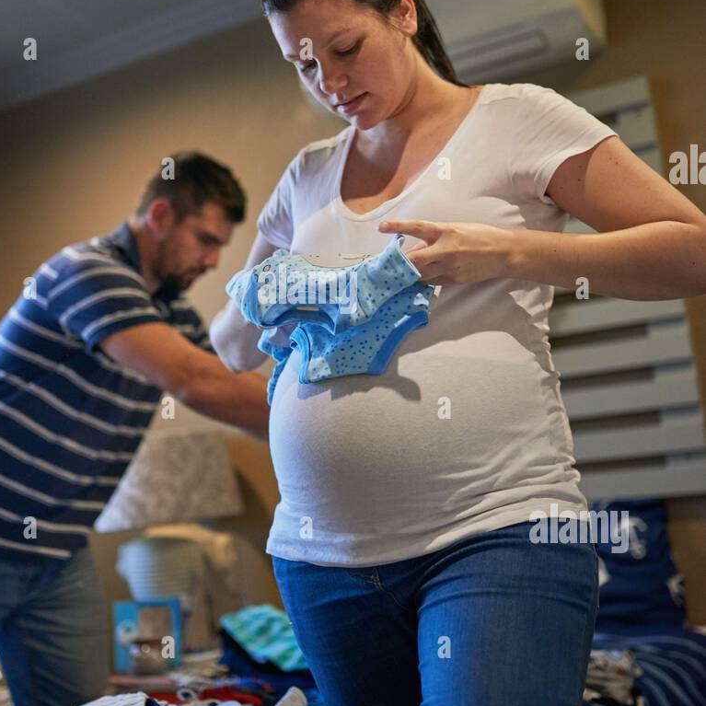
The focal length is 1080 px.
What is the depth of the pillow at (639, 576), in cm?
256.1
